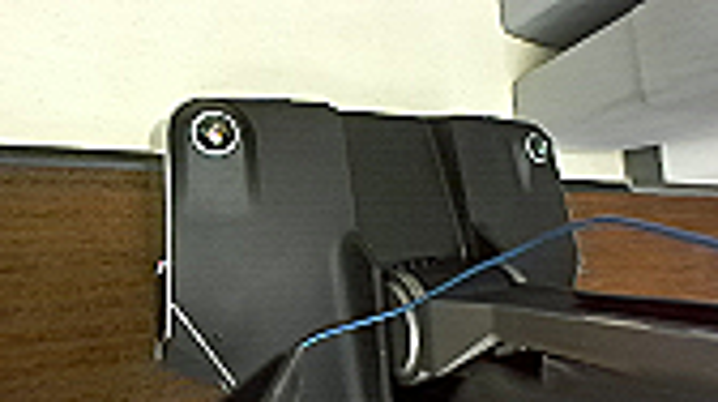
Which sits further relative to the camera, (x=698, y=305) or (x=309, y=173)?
(x=309, y=173)

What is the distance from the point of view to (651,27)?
2.428 feet

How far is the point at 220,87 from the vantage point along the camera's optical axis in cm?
74.8

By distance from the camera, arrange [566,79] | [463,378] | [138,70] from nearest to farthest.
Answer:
[463,378], [138,70], [566,79]

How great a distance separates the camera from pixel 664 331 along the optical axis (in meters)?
0.220

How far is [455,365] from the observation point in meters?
0.372

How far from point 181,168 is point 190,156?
0.71 inches

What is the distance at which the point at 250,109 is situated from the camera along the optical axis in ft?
1.616

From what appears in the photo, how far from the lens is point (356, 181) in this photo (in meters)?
0.564

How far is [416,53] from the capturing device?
0.935 meters

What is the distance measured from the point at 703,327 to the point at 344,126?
468mm

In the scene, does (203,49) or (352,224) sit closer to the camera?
(352,224)

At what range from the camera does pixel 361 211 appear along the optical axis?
1.805ft

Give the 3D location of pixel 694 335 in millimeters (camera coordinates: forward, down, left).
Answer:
(211, 74, -183)

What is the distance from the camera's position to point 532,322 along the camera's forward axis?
0.297 meters

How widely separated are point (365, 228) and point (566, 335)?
311mm

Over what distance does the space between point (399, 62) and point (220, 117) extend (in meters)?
0.568

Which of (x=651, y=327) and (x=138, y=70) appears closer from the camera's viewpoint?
(x=651, y=327)

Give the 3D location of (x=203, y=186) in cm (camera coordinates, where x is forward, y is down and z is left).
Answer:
(45.2, -1.7, 18.1)

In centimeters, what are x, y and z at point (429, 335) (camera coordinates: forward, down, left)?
(40.3, 14.0, -7.3)

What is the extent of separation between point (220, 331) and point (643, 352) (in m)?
0.375

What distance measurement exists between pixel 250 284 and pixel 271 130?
0.639 feet

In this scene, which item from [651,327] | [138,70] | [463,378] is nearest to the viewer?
[651,327]
